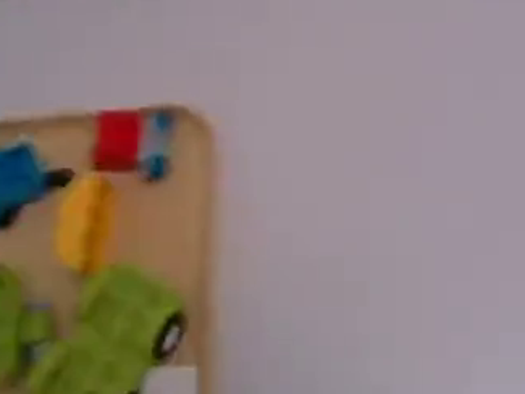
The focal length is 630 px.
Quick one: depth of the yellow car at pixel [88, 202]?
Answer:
Somewhere near 39.0 centimeters.
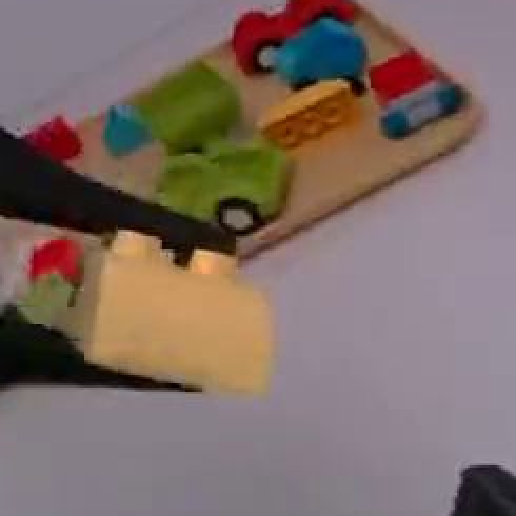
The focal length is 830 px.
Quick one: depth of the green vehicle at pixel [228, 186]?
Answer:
Somewhere near 50.6 centimeters.
